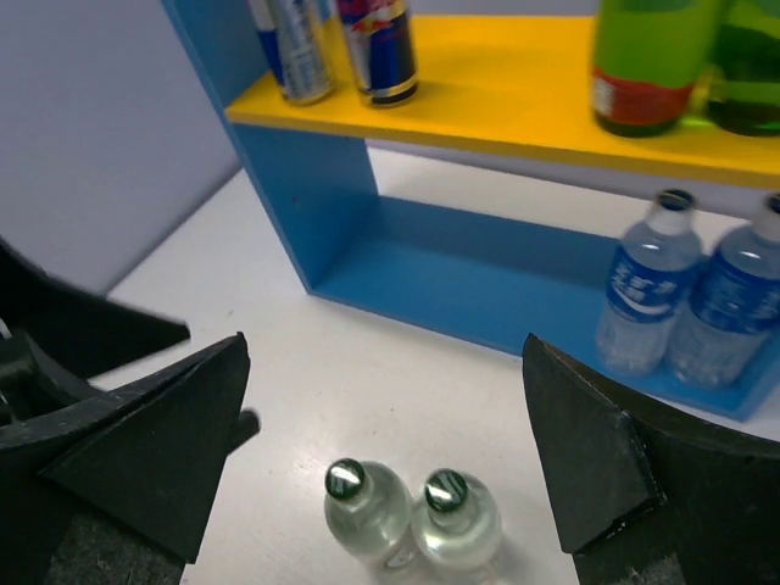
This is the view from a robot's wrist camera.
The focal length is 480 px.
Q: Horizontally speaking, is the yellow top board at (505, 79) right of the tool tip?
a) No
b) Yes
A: b
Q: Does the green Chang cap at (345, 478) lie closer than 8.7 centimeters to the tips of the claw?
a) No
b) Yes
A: a
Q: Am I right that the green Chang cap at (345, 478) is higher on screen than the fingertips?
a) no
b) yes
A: a
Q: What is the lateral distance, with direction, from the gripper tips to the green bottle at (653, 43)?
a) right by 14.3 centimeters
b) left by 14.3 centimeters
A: a
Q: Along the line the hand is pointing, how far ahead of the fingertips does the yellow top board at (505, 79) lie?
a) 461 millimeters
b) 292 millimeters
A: b
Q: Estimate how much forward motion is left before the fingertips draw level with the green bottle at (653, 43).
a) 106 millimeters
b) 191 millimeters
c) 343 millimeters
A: b
